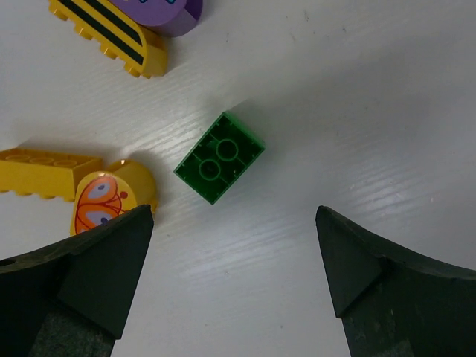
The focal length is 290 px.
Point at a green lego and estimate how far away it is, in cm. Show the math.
Position in the image: (228, 148)
Edge pixels: (192, 187), (245, 128)
Apparent size = √((245 − 192)² + (187 − 128)²) = 79 px
True size ≈ 4.8 cm
Distance from the camera = focal length × true size / apparent size = 290 × 4.8 / 79 = 17.6 cm
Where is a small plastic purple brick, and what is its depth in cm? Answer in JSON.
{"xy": [169, 18], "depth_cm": 14.5}
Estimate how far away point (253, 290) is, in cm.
21.9
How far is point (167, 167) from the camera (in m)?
0.198
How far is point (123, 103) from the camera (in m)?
0.189
